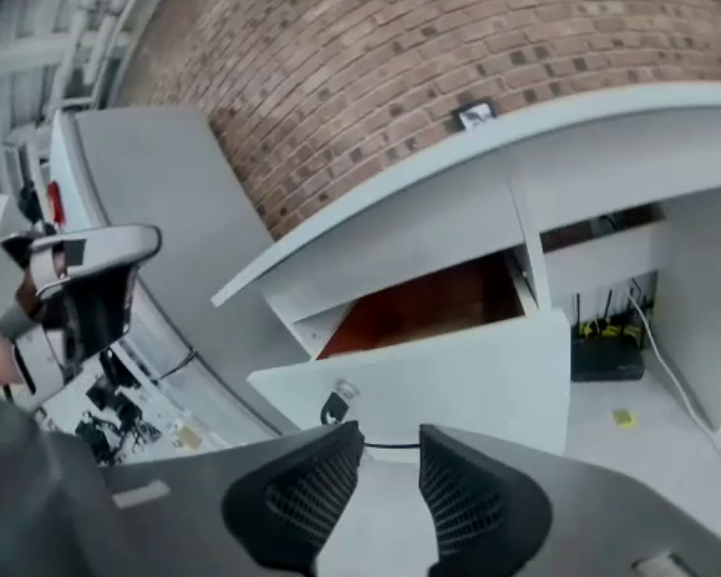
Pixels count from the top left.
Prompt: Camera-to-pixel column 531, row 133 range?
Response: roughly 8.0 centimeters

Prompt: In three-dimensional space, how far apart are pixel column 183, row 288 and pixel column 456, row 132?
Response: roughly 83.6 centimeters

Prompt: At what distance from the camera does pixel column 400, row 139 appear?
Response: roughly 59.2 centimeters

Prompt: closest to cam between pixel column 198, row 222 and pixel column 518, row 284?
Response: pixel column 518, row 284

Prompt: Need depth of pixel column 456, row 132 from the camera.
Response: roughly 52.5 centimeters

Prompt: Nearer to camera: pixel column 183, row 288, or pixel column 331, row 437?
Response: pixel column 331, row 437

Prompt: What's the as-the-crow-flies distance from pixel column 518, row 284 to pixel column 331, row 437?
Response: roughly 22.2 centimeters

